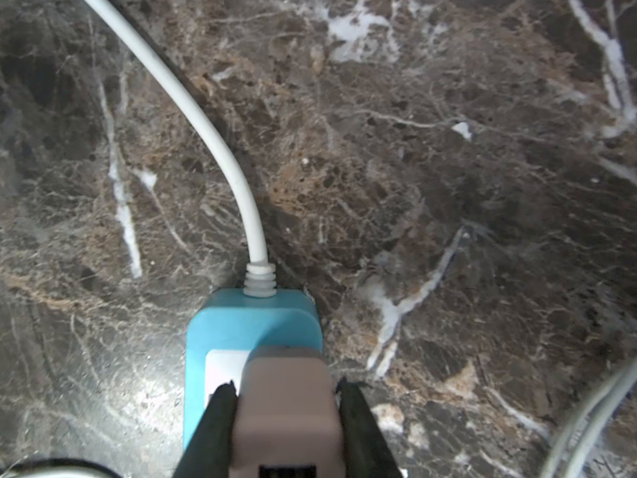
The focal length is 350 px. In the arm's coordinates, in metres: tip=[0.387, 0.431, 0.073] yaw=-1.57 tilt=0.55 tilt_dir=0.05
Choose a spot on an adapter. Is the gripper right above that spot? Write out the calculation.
Adapter: at (285, 426)
Going straight down, the gripper lands at: (284, 402)
Error right in the image ≈ 0.001 m
Error up in the image ≈ 0.004 m
Image right, in the arm's axes = (cos(yaw), sin(yaw)) = (cos(-1.57), sin(-1.57)) = (0.001, -1.000)
Image up, in the arm's axes = (-sin(yaw), cos(yaw)) = (1.000, 0.001)
Move = error right * image right + error up * image up = 0.001 * (0.001, -1.000) + 0.004 * (1.000, 0.001) = (0.004, -0.001) m
Goal = tip + move = (0.387, 0.431) + (0.004, -0.001) = (0.391, 0.430) m
Distance to move = sqrt(0.004^2 + (-0.001)^2) = 0.004 m
Lined up (within 0.02 m)? 0.004 < 0.02, so yes
